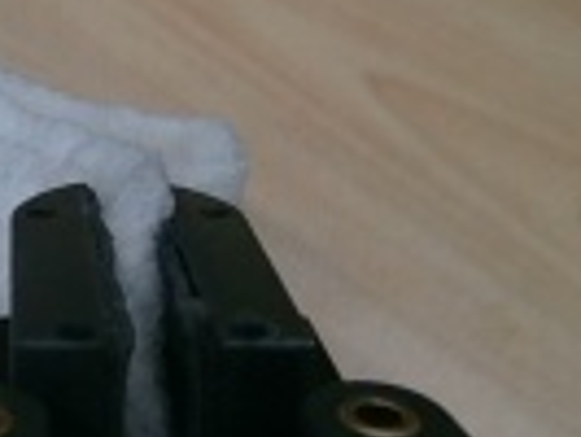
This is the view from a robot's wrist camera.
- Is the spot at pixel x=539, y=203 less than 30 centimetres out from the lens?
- yes
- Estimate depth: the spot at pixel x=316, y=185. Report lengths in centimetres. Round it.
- about 16 centimetres
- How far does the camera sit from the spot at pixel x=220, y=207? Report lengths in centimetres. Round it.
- about 11 centimetres
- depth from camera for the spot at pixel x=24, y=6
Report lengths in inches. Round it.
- about 6 inches
